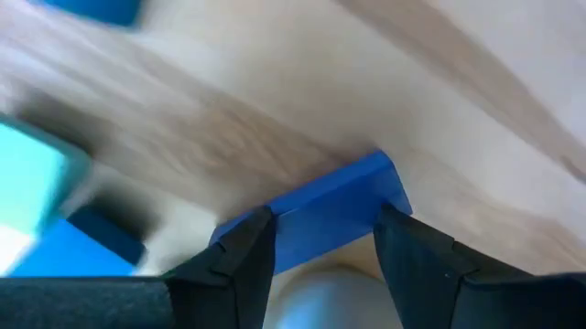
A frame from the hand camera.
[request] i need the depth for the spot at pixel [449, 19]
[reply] about 95 mm
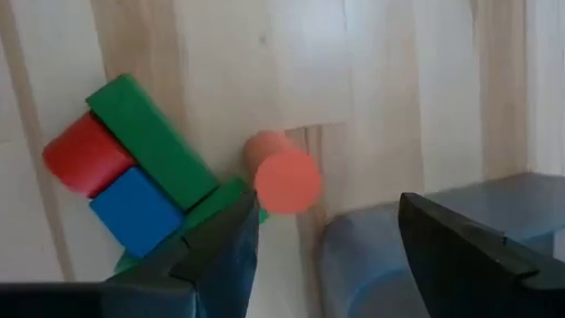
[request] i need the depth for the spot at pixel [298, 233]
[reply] about 225 mm
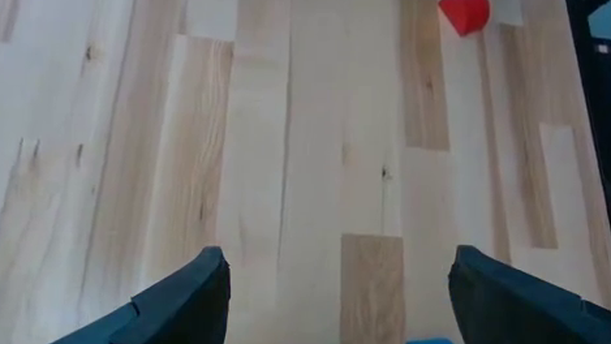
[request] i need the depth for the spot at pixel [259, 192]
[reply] about 295 mm
